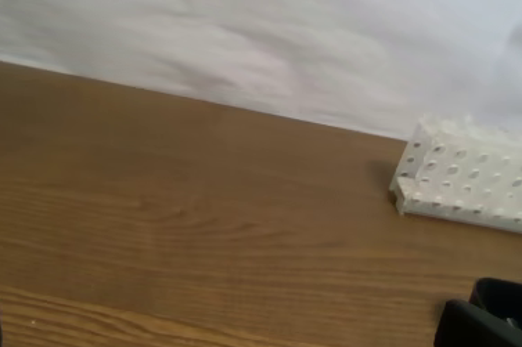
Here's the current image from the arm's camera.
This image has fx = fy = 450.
With respect to the gripper, is the white perforated rack at [483, 176] located on the left or on the right?
Answer: Right
How far does the hand have to reach forward to get level with the white perforated rack at [483, 176]? Round it.
Answer: Approx. 34 cm
